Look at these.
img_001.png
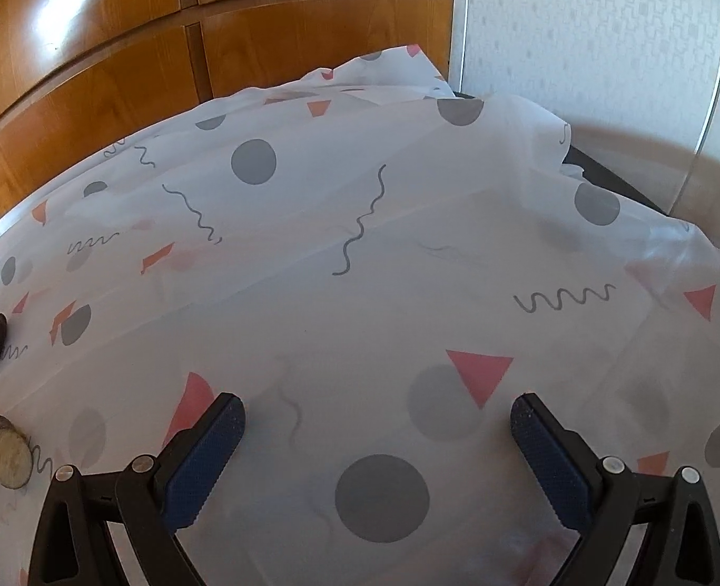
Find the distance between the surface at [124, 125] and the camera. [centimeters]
28.9 cm
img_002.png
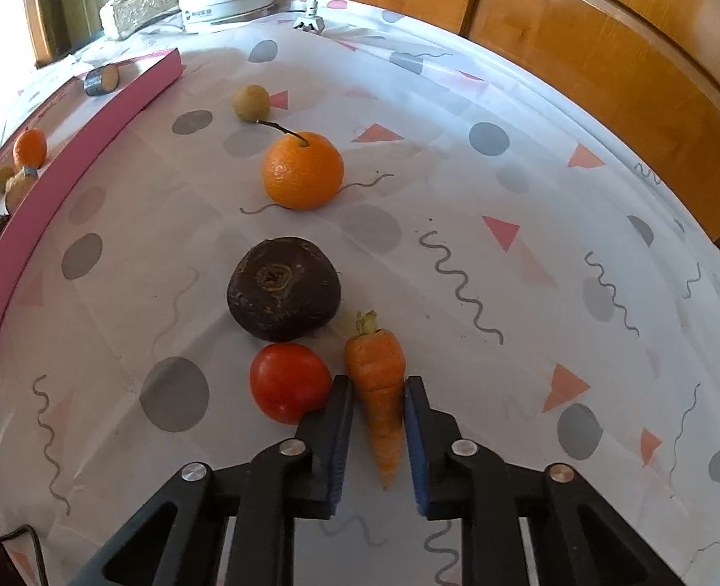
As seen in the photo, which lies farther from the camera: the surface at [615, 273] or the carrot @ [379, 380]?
the surface at [615, 273]
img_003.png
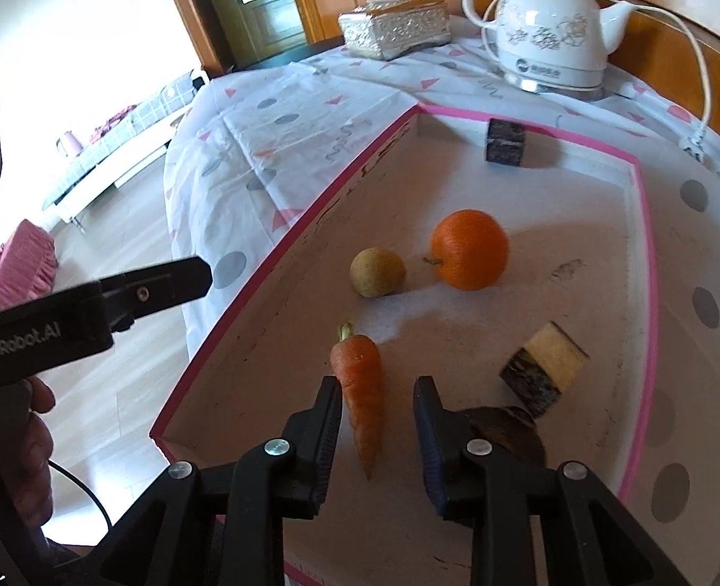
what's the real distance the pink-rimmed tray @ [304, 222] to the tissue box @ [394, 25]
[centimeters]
45.5 cm
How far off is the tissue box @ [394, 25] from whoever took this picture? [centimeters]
39.1 cm
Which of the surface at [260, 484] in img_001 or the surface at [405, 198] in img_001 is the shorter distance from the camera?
the surface at [260, 484] in img_001
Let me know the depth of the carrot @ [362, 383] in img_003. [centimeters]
12.8 cm
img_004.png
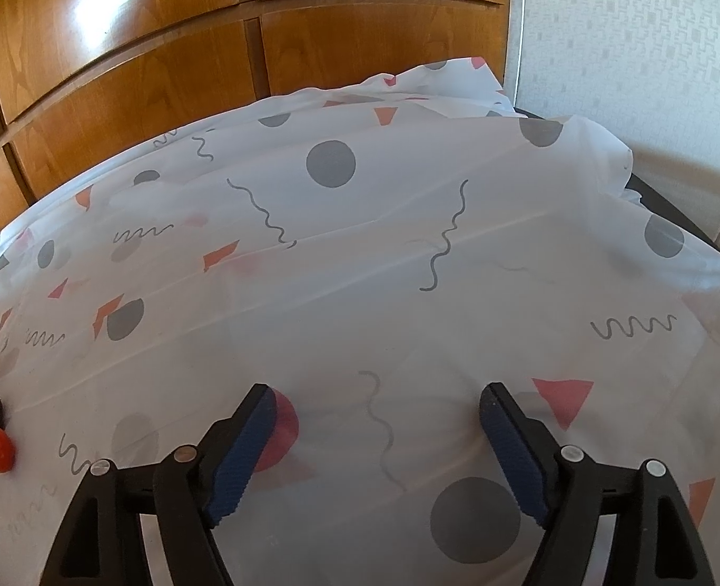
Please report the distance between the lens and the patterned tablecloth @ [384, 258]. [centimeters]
16.5 cm
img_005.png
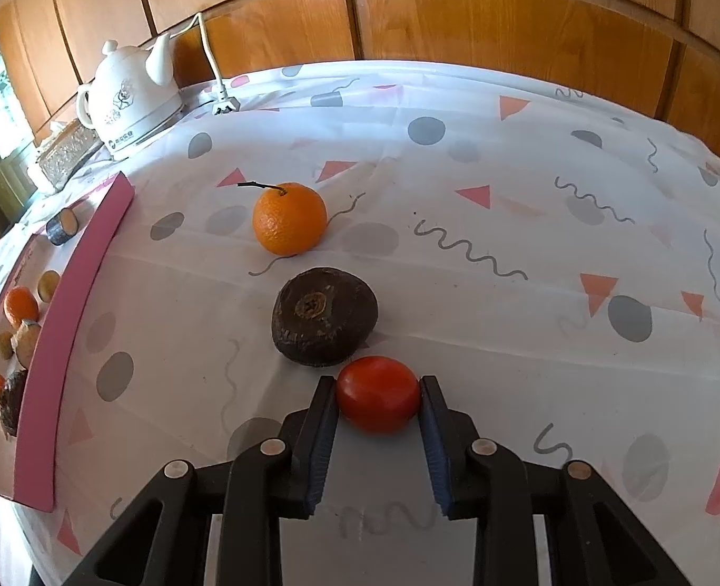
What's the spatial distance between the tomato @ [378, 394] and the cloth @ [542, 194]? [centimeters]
17.5 cm
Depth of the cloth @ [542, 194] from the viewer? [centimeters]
18.7 cm
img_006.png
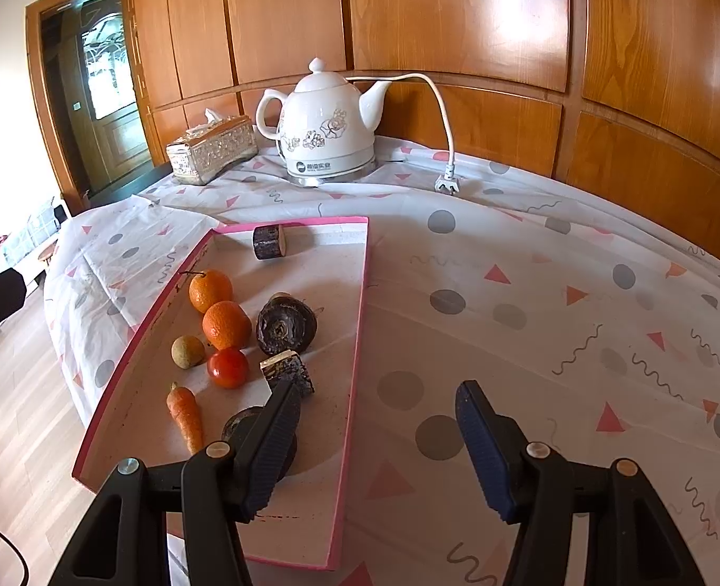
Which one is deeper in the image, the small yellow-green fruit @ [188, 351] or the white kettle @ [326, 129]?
the white kettle
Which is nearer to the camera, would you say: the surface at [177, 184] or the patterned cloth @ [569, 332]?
the patterned cloth @ [569, 332]
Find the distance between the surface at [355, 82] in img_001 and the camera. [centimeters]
31.5 cm
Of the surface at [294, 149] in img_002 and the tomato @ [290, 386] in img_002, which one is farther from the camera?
the surface at [294, 149] in img_002
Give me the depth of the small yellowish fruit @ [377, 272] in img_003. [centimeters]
15.3 cm
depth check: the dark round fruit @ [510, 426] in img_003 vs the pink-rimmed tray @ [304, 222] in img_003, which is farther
the pink-rimmed tray
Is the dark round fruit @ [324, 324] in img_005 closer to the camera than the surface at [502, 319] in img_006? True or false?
true
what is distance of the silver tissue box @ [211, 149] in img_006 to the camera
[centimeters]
55.0 cm
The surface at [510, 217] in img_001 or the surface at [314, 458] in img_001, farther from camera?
the surface at [510, 217] in img_001
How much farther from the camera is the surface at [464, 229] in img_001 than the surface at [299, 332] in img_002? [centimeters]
5.6 cm
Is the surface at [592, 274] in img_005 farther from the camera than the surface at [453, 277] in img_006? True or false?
false
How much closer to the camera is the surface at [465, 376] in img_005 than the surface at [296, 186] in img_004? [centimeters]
7.5 cm
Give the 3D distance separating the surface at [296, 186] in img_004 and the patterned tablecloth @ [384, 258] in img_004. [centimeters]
8.1 cm
